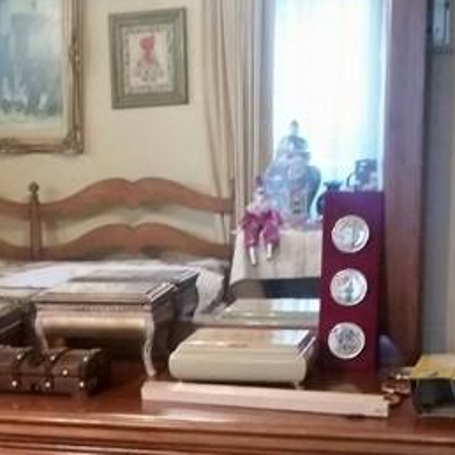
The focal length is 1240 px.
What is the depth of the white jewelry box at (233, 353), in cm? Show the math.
Edges: (170, 353), (312, 359)
Actual size ≈ 24.5 cm
Apparent size = sqrt((312 - 170)^2 + (359 - 353)^2) = 142 px
Depth = focal length * actual size / apparent size = 1240 * 24.5 / 142 = 213.9 cm
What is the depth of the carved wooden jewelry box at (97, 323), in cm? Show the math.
Edges: (34, 321), (177, 321)
Actual size ≈ 27.3 cm
Apparent size = 177 - 34 = 143 px
Depth = focal length * actual size / apparent size = 1240 * 27.3 / 143 = 236.7 cm
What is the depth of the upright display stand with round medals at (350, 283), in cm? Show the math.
Edges: (359, 190), (352, 376)
Actual size ≈ 33.9 cm
Apparent size = sqrt((359 - 352)^2 + (376 - 190)^2) = 186 px
Depth = focal length * actual size / apparent size = 1240 * 33.9 / 186 = 226.0 cm
